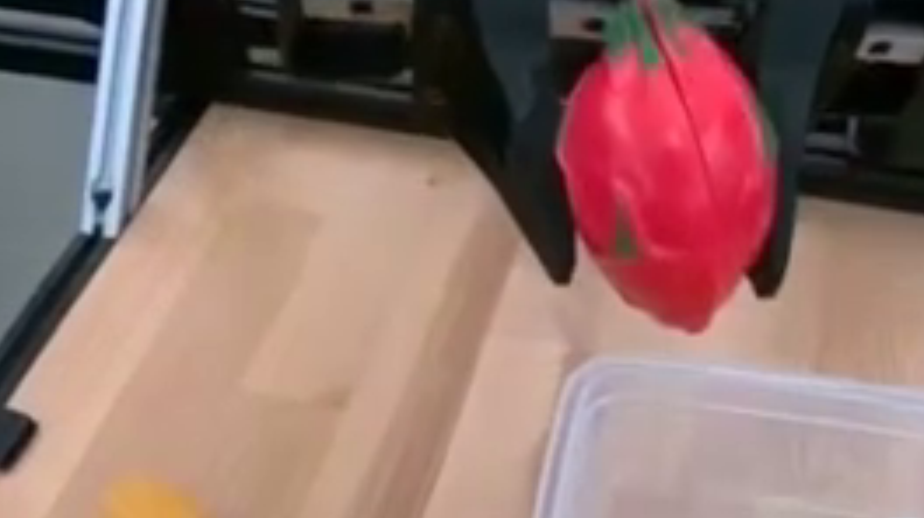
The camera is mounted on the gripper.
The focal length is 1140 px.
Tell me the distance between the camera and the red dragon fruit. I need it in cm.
23.2
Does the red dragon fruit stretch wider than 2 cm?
Yes
